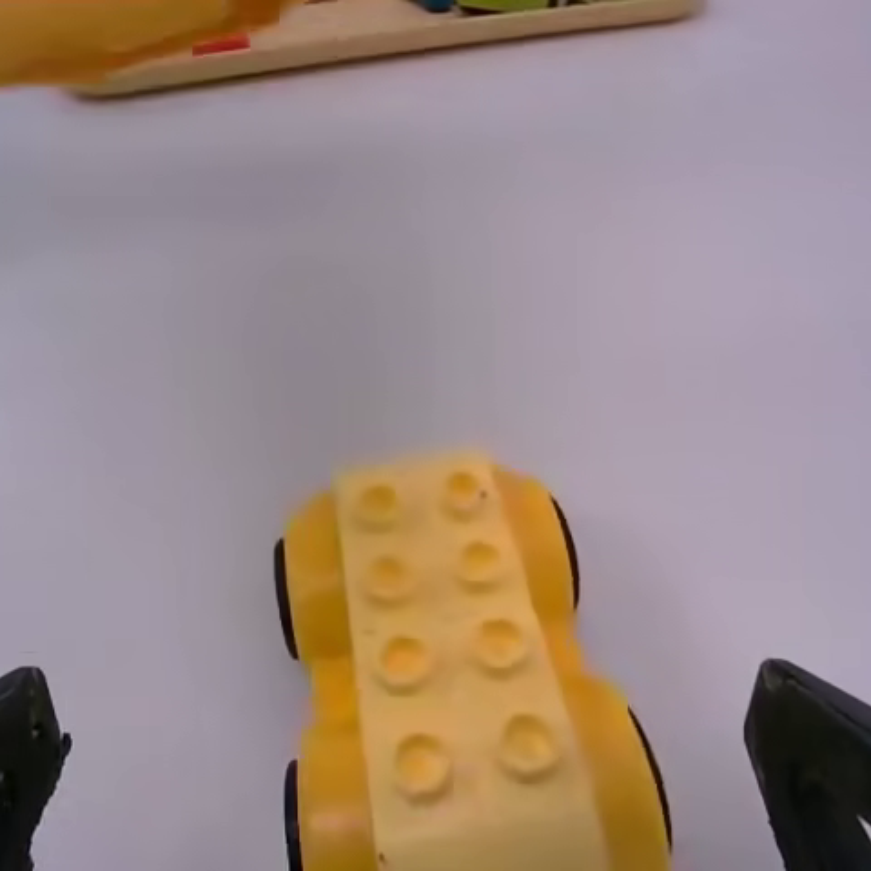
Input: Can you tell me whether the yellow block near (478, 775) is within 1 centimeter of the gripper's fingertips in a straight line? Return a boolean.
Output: false
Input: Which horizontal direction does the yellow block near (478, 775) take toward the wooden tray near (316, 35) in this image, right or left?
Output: left
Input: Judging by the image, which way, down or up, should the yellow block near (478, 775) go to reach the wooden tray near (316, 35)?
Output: up
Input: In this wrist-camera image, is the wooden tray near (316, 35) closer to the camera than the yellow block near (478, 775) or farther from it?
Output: farther
